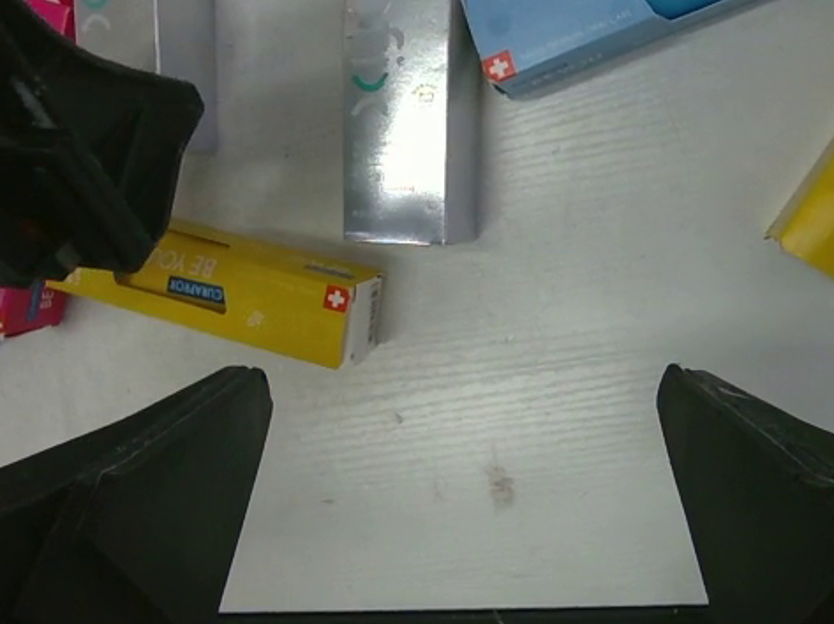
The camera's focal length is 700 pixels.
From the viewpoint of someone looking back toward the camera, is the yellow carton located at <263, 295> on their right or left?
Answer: Right
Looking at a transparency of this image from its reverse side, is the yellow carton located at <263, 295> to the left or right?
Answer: Right
